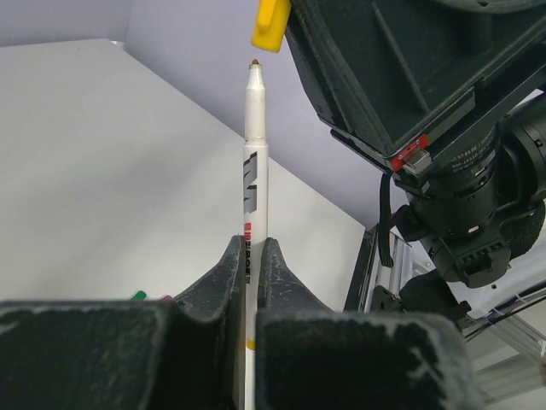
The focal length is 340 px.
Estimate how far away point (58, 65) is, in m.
0.58
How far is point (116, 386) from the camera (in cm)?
3.4
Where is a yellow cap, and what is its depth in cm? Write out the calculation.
Location: (274, 12)
Endpoints: (255, 20), (285, 27)
Size in the image = √((285 - 255)² + (27 - 20)²) = 31 px
Real size ≈ 1.0 cm
Depth = focal length × real size / size in the image = 340 × 1.0 / 31 = 11.0 cm
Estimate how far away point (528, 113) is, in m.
0.20
